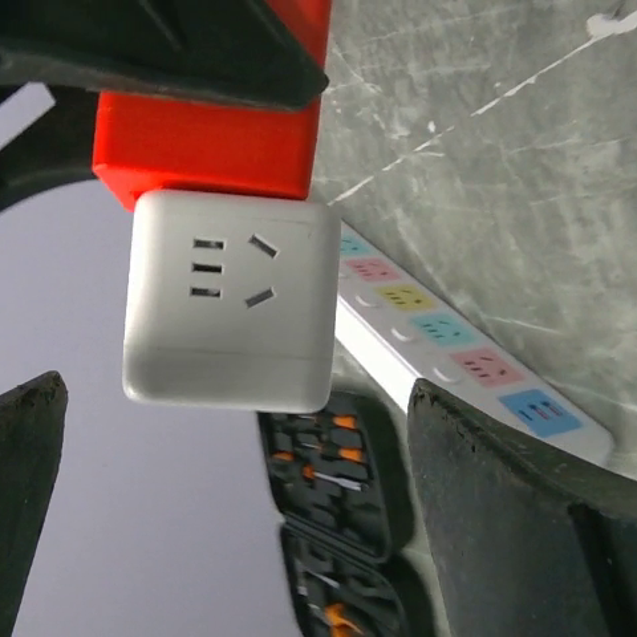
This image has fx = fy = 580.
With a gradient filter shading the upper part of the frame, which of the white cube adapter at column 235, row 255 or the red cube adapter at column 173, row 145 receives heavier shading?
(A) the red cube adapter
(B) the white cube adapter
(A) the red cube adapter
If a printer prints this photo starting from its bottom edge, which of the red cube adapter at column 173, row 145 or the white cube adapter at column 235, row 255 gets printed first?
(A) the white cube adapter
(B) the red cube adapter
(A) the white cube adapter
